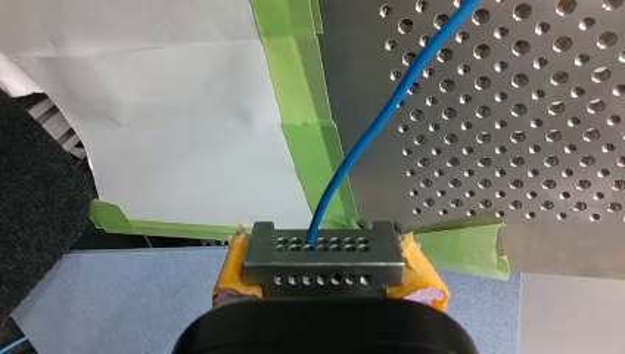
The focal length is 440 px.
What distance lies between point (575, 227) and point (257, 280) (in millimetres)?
289

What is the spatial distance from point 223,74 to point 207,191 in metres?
0.14

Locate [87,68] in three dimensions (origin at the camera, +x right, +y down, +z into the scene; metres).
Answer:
(-0.194, -0.104, 0.382)

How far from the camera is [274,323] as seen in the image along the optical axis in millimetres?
80

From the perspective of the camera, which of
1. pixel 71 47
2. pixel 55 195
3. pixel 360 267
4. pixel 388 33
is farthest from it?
pixel 55 195

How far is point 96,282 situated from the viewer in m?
0.54

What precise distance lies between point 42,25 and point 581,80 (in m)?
0.40

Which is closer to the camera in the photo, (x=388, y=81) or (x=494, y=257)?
(x=388, y=81)

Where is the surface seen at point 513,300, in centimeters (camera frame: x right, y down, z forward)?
(19.6, 10.9, 43.9)

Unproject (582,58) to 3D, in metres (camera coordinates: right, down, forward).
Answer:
(0.145, -0.071, 0.241)

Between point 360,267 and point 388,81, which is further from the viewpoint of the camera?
point 388,81

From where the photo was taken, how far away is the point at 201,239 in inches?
19.69

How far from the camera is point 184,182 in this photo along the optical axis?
43.3 cm

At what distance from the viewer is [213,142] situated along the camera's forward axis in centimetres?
37.8

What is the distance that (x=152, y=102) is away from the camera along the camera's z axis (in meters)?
0.38

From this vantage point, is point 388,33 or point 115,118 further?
point 115,118

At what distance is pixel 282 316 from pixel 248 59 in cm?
25.4

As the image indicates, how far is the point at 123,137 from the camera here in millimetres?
427

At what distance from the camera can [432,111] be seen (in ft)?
0.95

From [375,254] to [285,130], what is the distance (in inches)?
9.25

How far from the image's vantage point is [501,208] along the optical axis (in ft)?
1.08

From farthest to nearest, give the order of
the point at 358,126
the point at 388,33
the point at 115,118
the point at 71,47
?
1. the point at 115,118
2. the point at 71,47
3. the point at 358,126
4. the point at 388,33

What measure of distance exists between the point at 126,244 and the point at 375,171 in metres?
0.35
